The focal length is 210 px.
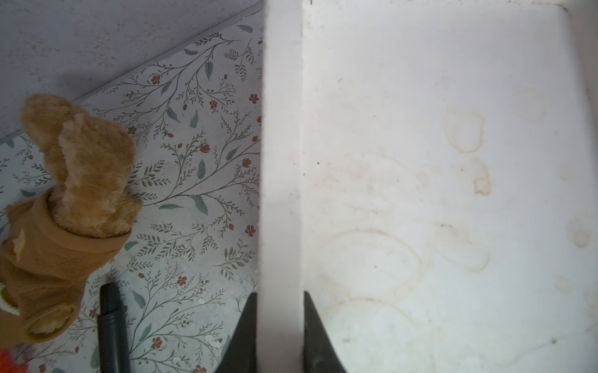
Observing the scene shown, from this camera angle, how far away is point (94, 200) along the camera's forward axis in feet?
0.799

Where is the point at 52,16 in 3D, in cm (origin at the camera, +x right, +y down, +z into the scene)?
(-30.2, -20.3, 26.6)

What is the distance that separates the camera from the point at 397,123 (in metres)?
0.113

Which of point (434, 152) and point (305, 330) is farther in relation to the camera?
point (434, 152)

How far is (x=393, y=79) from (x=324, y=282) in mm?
109

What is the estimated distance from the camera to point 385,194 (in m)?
0.109

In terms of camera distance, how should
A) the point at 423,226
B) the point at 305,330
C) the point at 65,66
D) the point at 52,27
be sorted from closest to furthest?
the point at 305,330
the point at 423,226
the point at 52,27
the point at 65,66

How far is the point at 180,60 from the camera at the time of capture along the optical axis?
1.198 feet

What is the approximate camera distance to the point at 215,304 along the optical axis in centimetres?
31.5

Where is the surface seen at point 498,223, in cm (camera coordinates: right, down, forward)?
(10.8, 1.9, 10.7)

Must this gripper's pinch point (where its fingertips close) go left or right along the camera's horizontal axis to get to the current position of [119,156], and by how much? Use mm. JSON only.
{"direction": "left", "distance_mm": 194}

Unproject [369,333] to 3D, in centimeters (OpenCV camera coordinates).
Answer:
(4.0, 7.0, 10.4)

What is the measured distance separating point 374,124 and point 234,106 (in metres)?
0.292

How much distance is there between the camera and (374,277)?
106mm

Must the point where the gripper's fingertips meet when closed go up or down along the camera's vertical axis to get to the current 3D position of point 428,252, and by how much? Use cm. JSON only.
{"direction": "up", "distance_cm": 1.8}

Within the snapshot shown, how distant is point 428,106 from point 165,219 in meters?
0.359

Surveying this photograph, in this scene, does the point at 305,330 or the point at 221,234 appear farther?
the point at 221,234

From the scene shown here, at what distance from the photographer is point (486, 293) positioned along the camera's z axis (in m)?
0.103

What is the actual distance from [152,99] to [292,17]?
36.8cm

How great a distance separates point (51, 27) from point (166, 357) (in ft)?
1.494

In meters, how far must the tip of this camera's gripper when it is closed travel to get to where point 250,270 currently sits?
0.245

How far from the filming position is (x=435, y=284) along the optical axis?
0.342 feet

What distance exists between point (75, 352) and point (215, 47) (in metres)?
0.503

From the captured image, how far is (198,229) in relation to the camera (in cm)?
32.9

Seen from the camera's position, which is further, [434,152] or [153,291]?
[153,291]

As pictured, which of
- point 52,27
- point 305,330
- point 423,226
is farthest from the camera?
point 52,27

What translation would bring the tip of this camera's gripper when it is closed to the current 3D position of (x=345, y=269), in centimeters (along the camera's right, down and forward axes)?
(2.9, -0.9, 1.2)
